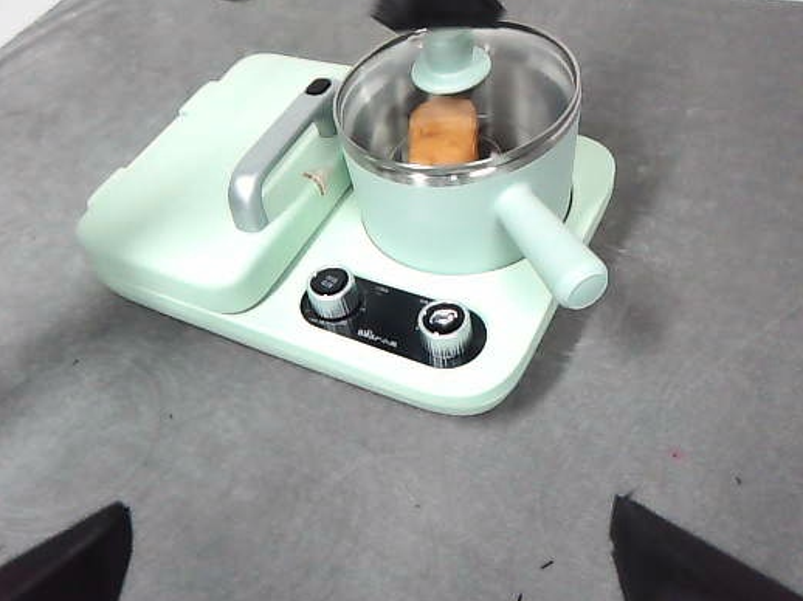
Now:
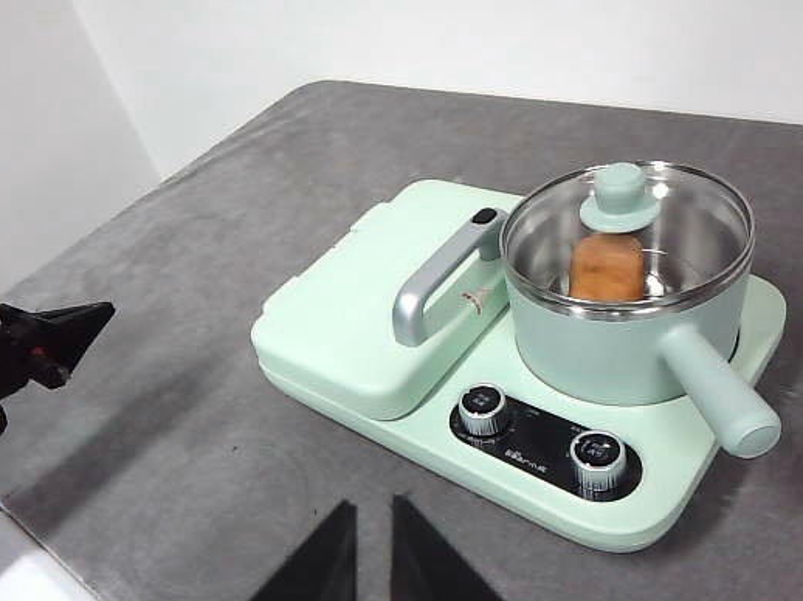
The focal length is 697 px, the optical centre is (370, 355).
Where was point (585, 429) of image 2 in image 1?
[431, 301]
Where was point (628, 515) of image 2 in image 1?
[476, 377]
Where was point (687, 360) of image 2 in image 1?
[521, 219]
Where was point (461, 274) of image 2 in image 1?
[299, 152]
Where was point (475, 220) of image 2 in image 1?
[309, 91]
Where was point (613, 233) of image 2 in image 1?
[445, 94]
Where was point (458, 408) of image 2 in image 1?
[307, 292]
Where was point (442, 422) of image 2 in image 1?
[293, 309]
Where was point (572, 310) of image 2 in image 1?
[412, 178]
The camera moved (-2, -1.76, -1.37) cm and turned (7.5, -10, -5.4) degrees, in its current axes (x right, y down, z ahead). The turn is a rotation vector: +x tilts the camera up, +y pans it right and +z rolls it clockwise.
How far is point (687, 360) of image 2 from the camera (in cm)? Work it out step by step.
Same point in image 1: (521, 219)
Lens distortion: small
Corrected for the turn = (521, 219) rotated by (-7.5, 10, 5.4) degrees = (660, 328)
Shift in y = 328 - 360 = -32 px
Pixels from centre = 328 - 355 = -27 px
Depth = (focal length * move down - pixels from centre * move ahead) / shift = (697 * (-1.76) - (-27) * (-1.37)) / (-32) = (-1226.72 - 36.99) / (-32) = -1263.71 / (-32) = 39.5 cm
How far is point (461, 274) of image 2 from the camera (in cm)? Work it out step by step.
Same point in image 1: (299, 152)
Lens distortion: small
Corrected for the turn = (299, 152) rotated by (-7.5, 10, 5.4) degrees = (436, 248)
Shift in y = 248 - 274 = -26 px
Pixels from centre = 248 - 355 = -107 px
Depth = (focal length * move down - pixels from centre * move ahead) / shift = (697 * (-1.76) - (-107) * (-1.37)) / (-26) = (-1226.72 - 146.59) / (-26) = -1373.31 / (-26) = 52.8 cm
